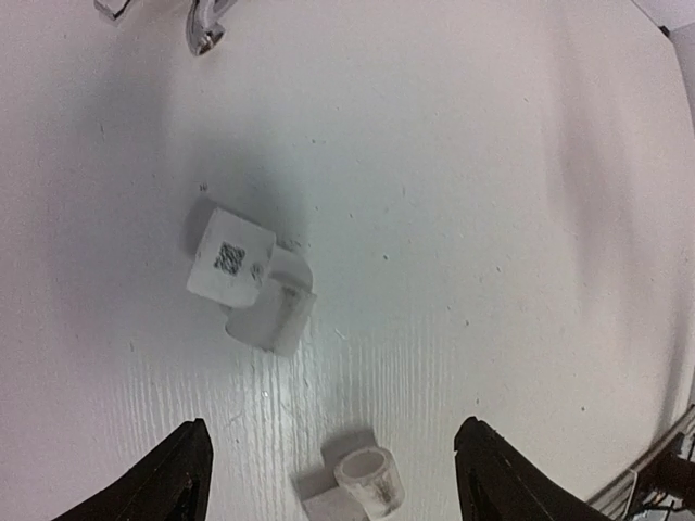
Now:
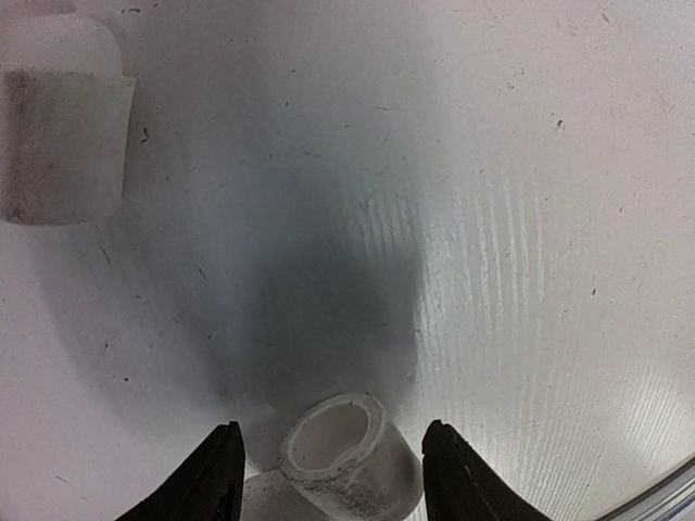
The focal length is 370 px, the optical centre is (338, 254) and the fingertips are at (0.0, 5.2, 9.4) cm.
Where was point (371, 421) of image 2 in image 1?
[385, 456]
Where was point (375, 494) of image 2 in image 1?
[391, 488]
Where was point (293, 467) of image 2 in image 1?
[345, 477]
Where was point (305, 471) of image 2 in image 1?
[352, 478]
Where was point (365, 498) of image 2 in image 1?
[387, 490]
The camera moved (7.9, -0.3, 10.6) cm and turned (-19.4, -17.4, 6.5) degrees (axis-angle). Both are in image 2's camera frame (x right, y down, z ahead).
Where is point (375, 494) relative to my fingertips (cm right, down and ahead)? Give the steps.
In image 1: (391, 488)
Lens distortion: too large to triangulate
Depth: about 8.0 cm
Right of the camera: about 0.9 cm
Down from the camera: about 6.1 cm
Offset = (right, down, depth) - fingertips = (0.9, 6.1, 8.0) - (0.0, 5.2, 9.4) = (0.9, 0.9, -1.4) cm
Would closing now pinch that exact spot? yes
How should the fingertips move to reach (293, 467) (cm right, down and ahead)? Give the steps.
In image 1: (345, 477)
Lens distortion: large, but it has little effect on this depth
Corrected for the turn = (345, 477) rotated by (19.4, 17.4, -6.5) degrees = (471, 330)
Shift in x = 471 - 293 = 178 px
Pixels from centre = 471 - 338 = 133 px
Depth = (focal length * move right - pixels from centre * move ahead) / shift = (370 * 7.9 - 133 * 10.6) / 178 = (2923 - 1409.8) / 178 = 1513.2 / 178 = 8.5 cm
Right of the camera: about -1.2 cm
Down from the camera: about 5.5 cm
Offset = (right, down, depth) - fingertips = (-1.2, 5.5, 8.5) - (0.0, 5.2, 9.4) = (-1.2, 0.3, -0.9) cm
Would closing now pinch that exact spot? yes
